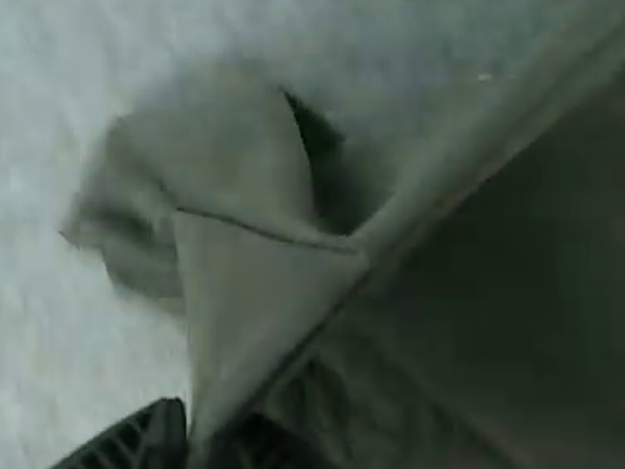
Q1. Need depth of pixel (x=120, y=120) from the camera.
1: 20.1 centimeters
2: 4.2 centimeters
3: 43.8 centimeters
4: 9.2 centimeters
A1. 1: 20.1 centimeters

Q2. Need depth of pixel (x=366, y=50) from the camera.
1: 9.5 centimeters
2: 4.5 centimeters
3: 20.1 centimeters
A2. 3: 20.1 centimeters

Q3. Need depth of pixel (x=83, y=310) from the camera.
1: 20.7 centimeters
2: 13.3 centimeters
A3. 1: 20.7 centimeters

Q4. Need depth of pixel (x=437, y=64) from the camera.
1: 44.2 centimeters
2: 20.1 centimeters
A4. 2: 20.1 centimeters

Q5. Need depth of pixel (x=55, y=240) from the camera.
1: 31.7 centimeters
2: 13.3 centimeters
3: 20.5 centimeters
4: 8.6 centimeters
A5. 3: 20.5 centimeters

